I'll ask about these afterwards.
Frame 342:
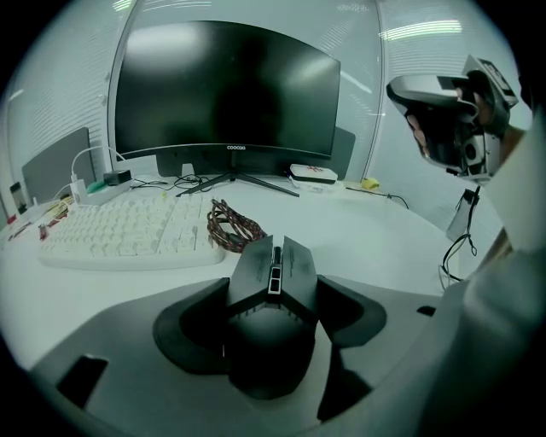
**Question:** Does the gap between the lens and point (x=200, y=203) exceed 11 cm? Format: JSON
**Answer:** {"answer": true}

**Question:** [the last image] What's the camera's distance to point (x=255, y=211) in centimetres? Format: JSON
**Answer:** {"answer_cm": 25.6}

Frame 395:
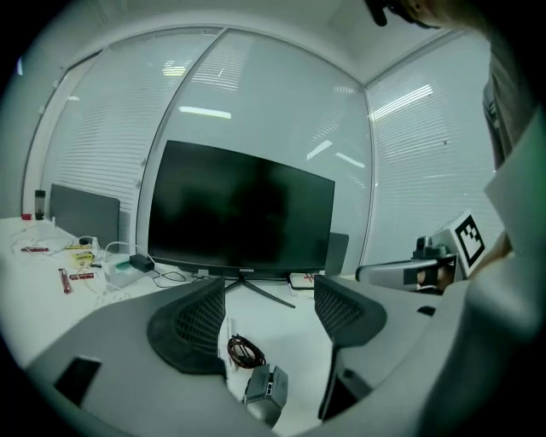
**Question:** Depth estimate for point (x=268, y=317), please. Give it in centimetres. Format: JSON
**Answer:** {"answer_cm": 32.2}

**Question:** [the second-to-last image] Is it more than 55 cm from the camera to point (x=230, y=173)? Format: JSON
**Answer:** {"answer": false}

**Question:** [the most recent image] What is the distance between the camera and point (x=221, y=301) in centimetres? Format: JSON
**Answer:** {"answer_cm": 7.6}

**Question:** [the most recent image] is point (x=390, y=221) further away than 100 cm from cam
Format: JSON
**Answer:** {"answer": false}

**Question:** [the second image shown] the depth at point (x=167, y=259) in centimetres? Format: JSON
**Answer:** {"answer_cm": 30.2}

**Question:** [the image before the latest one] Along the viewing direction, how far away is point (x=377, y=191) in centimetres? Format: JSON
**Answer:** {"answer_cm": 57.3}

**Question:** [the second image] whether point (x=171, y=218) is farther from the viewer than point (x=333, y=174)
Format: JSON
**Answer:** {"answer": false}

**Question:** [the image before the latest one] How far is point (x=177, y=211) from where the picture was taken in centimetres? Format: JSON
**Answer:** {"answer_cm": 16.4}

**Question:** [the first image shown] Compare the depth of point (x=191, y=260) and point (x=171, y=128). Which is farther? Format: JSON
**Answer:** {"answer": "point (x=171, y=128)"}

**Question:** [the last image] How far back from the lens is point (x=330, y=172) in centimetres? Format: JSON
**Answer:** {"answer_cm": 65.6}

